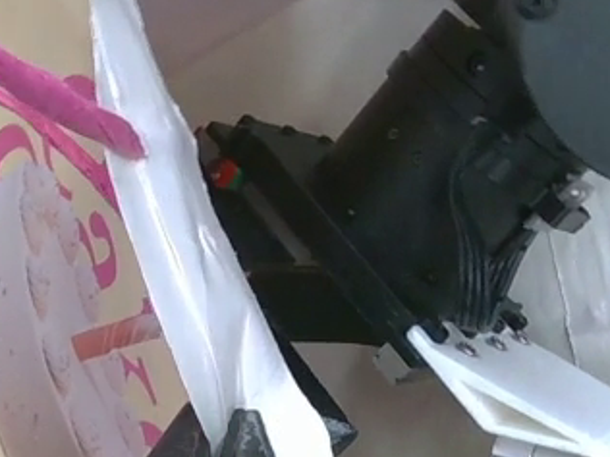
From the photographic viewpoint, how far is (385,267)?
0.194 metres

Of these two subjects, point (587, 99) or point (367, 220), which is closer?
point (587, 99)

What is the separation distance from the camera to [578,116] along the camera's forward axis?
0.140m

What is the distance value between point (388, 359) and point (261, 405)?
0.058 m

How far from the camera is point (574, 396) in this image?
18.7cm

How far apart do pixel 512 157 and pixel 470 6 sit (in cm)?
3.6

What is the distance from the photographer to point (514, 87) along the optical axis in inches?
6.89

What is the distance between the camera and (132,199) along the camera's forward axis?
127 mm

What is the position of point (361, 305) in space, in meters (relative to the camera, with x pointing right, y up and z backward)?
(0.014, -0.020, -0.192)

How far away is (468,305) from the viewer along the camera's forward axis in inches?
7.67

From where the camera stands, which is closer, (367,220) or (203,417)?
(203,417)

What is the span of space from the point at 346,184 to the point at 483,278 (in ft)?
0.142

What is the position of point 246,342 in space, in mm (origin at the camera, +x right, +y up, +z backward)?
(-11, -21, -137)

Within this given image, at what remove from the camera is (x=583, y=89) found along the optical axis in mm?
137

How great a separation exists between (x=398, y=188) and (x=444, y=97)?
25 millimetres

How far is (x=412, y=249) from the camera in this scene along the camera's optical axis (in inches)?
7.66

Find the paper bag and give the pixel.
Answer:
(18, 311)
